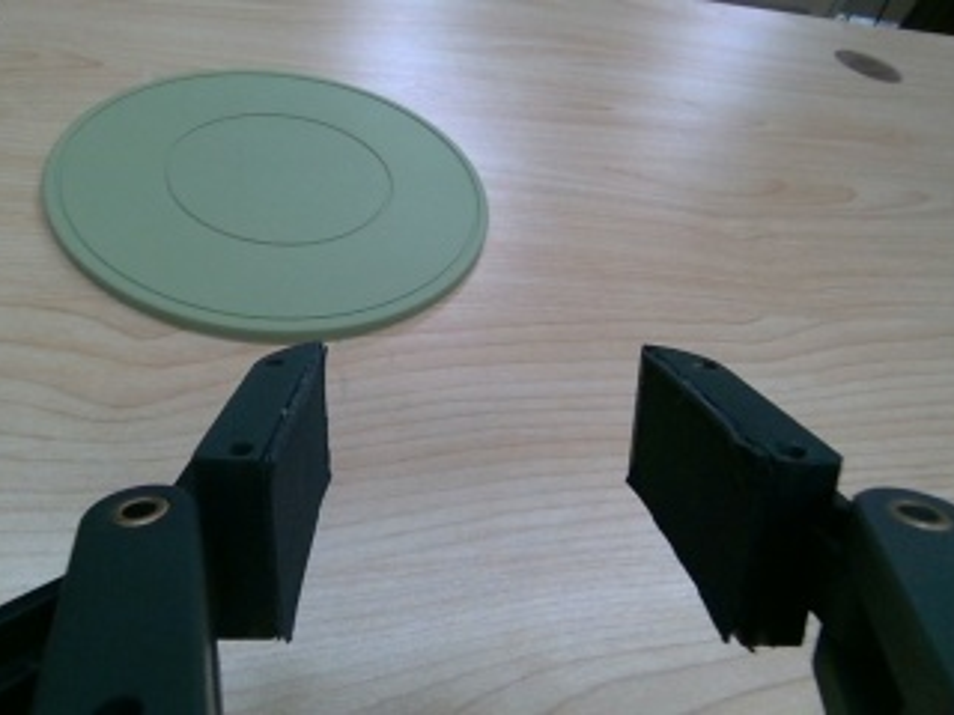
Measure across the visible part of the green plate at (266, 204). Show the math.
Physical span ≈ 15.3 cm
Edge pixels: (46, 205), (484, 205)
Span in the image = 484 - 46 = 438 px
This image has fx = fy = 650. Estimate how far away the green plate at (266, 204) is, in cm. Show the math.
Depth = focal length × physical span / span in the image = 650 × 15.3 / 438 = 22.7 cm
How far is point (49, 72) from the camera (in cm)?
26.5
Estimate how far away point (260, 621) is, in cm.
7.6
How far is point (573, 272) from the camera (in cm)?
24.3
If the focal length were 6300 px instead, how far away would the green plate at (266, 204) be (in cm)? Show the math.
Depth = focal length × physical span / span in the image = 6300 × 15.3 / 438 = 220.1 cm
